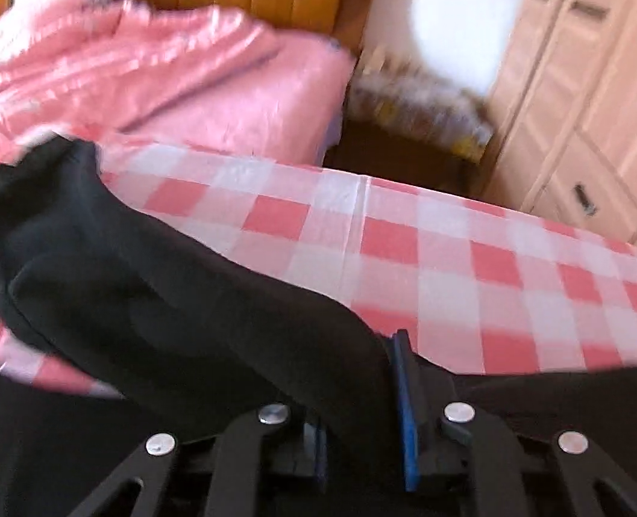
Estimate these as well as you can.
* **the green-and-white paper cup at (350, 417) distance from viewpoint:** no green-and-white paper cup in this image
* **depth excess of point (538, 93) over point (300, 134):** 223 millimeters
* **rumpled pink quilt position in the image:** (128, 78)
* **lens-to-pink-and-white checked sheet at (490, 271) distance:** 341 millimeters
